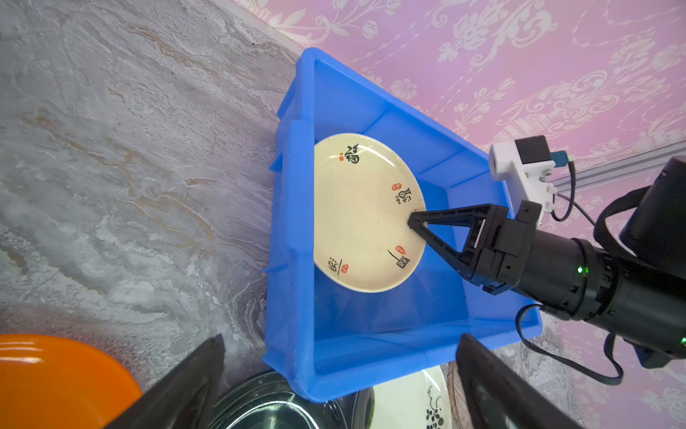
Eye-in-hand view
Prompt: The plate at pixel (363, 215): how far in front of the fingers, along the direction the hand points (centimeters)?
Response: 16.5

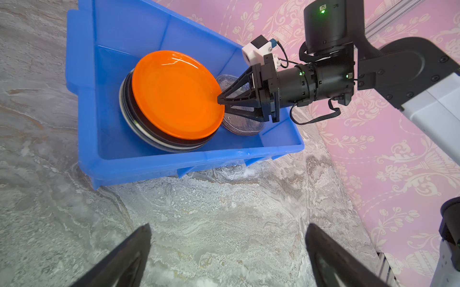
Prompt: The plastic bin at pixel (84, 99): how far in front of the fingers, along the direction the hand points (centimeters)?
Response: 7.3

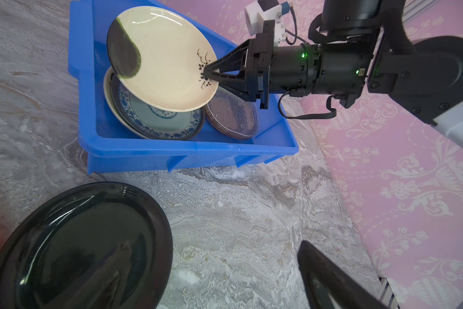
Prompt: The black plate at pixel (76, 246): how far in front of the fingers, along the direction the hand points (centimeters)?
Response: 5.3

